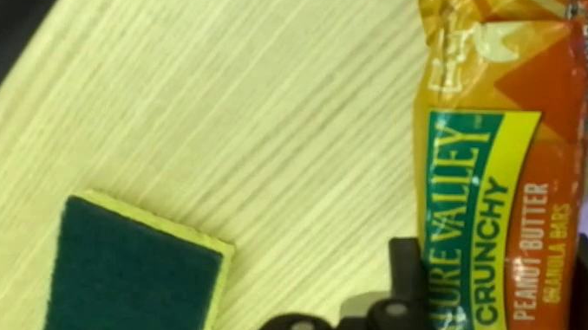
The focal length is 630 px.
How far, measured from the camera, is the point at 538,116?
0.435 feet

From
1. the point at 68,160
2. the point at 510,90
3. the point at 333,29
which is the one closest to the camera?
the point at 510,90

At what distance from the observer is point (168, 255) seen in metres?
0.260

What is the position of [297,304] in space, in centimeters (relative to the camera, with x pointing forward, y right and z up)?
(26.7, 0.2, -5.9)

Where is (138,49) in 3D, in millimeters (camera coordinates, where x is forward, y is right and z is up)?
(263, -60, 45)

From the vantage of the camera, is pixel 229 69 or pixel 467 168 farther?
pixel 229 69

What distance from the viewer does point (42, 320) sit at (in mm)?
312

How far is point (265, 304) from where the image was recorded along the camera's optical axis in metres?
0.272

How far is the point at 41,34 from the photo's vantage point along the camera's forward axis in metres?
0.275

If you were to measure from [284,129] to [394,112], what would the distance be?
0.145 ft

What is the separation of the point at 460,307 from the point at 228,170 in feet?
0.452

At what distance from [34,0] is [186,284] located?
0.432 m

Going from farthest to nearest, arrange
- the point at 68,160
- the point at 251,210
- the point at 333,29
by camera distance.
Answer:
the point at 68,160, the point at 251,210, the point at 333,29

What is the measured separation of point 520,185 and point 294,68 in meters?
0.125

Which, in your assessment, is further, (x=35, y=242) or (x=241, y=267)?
(x=35, y=242)

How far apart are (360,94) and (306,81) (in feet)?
0.069

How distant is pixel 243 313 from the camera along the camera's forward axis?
0.276 meters

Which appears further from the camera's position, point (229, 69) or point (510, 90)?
point (229, 69)

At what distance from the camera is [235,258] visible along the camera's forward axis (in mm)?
272

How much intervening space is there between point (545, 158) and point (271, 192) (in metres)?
0.140

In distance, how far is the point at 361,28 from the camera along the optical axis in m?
0.232

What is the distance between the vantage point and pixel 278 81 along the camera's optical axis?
0.809 ft

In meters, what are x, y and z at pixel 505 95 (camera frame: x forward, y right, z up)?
(0.133, 0.046, 0.015)
